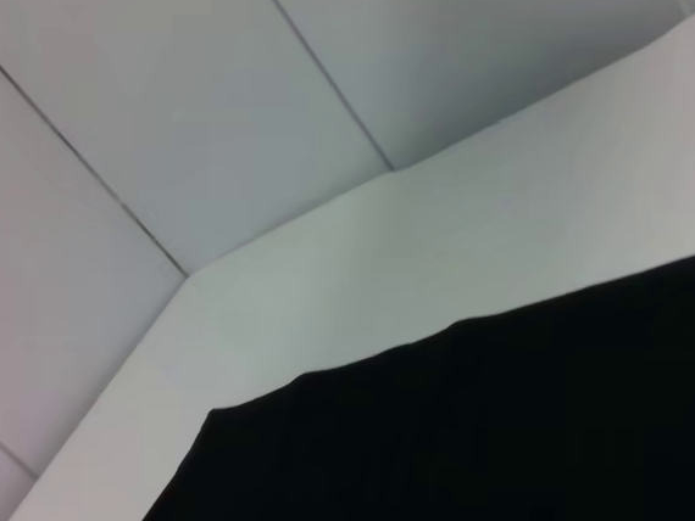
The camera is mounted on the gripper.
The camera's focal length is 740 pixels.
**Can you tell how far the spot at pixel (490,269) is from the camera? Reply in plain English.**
It's 617 millimetres away.

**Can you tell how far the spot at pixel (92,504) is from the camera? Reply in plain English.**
It's 745 millimetres away.

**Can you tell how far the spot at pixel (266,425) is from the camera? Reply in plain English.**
It's 639 millimetres away.

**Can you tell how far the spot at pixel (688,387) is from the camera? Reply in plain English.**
It's 392 millimetres away.

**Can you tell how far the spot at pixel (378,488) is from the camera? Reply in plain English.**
It's 482 millimetres away.

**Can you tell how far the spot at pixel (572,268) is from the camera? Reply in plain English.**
It's 545 millimetres away.

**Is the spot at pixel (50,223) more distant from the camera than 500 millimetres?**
Yes

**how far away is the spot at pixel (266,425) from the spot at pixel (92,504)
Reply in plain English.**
Close to 238 millimetres.

